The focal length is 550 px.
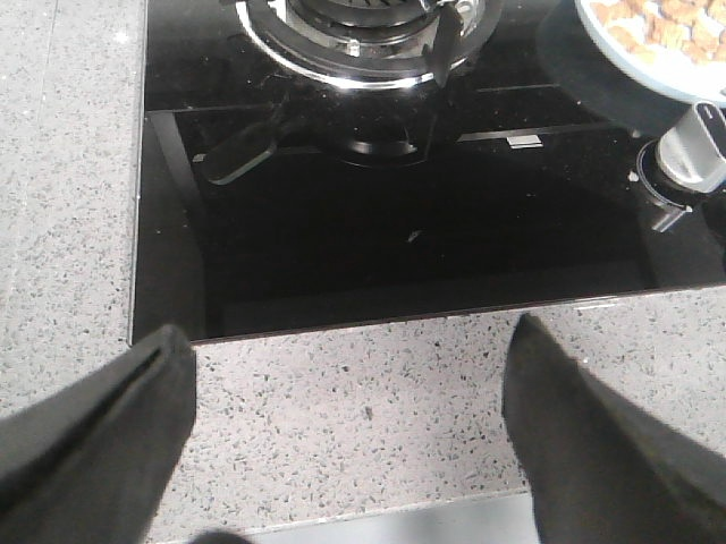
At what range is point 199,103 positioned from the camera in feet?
1.125

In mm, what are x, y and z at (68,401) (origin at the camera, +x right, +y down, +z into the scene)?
(-41, 21, 78)

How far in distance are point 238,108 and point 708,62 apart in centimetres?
31.4

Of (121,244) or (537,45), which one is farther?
(537,45)

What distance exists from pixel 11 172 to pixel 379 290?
0.215m

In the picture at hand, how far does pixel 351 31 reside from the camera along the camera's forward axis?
1.159 feet

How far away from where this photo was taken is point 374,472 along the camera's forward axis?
0.251m

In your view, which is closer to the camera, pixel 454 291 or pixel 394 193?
pixel 454 291

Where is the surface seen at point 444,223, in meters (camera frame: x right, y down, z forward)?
(0.045, -0.013, 0.313)

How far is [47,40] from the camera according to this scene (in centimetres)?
36.2

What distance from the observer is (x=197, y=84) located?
1.149 ft

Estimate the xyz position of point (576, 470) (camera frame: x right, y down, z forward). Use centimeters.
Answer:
(3.3, 3.5, 8.8)

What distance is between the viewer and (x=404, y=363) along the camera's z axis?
0.276 meters

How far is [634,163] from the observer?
1.127 feet

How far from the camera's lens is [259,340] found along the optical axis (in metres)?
0.275

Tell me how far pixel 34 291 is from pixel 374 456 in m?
0.186

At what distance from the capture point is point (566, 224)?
0.318 metres

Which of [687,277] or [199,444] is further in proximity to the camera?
[687,277]

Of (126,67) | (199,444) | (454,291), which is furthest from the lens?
(126,67)

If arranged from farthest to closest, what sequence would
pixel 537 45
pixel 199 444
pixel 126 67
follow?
pixel 537 45, pixel 126 67, pixel 199 444

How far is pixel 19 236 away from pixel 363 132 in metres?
0.197

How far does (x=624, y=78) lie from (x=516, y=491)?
0.278 m

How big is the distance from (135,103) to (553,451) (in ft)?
1.064
